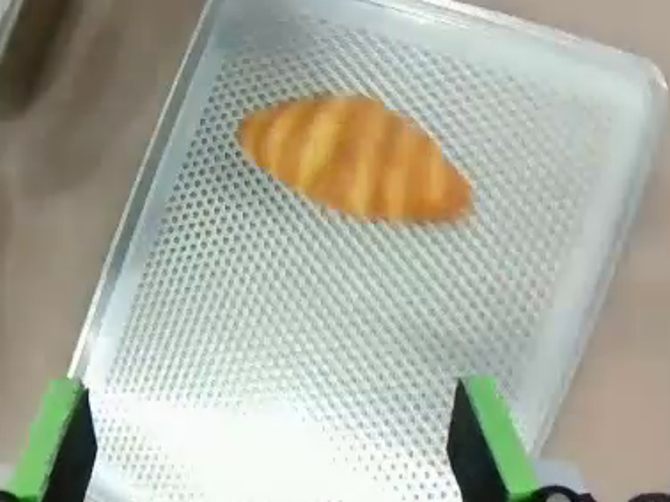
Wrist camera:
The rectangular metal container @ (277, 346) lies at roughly 40 cm from the camera.
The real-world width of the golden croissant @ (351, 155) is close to 7 cm.
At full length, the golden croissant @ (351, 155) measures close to 14 cm.
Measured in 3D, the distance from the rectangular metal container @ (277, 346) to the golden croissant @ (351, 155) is 14 cm.
